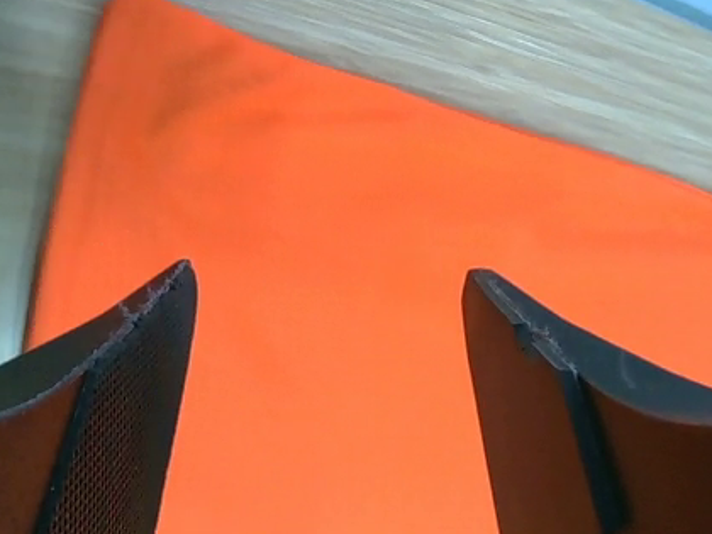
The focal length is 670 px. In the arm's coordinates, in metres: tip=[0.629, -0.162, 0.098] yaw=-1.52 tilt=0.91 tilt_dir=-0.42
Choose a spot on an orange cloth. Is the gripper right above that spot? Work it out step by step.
Orange cloth: pixel (331, 200)
Spot straight below the gripper: (210, 231)
Offset right in the picture ≈ 0.045 m
Offset up in the picture ≈ 0.008 m
Picture right, in the arm's axes = (cos(yaw), sin(yaw)) = (cos(-1.52), sin(-1.52)) = (0.051, -0.999)
Picture up, in the arm's axes = (-sin(yaw), cos(yaw)) = (0.999, 0.051)
Move = offset right × picture right + offset up × picture up = 0.045 × (0.051, -0.999) + 0.008 × (0.999, 0.051) = (0.010, -0.045) m
New position = tip + move = (0.629, -0.162) + (0.010, -0.045) = (0.639, -0.207) m
Distance to move = √(0.010² + (-0.045)²) = 0.046 m
Lined up (within 0.02 m)? 0.046 ≥ 0.02, so no
